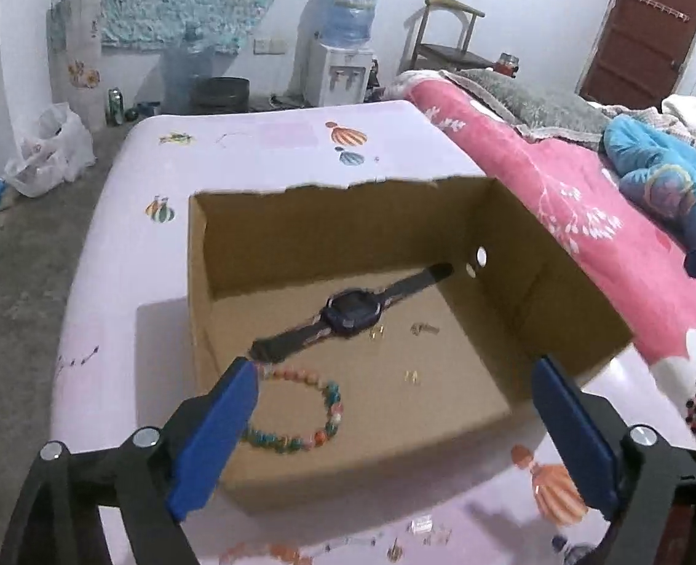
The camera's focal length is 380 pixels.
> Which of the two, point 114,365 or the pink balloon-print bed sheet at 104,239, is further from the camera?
The pink balloon-print bed sheet at 104,239
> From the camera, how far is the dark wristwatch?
0.341m
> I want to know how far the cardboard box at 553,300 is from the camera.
0.306m
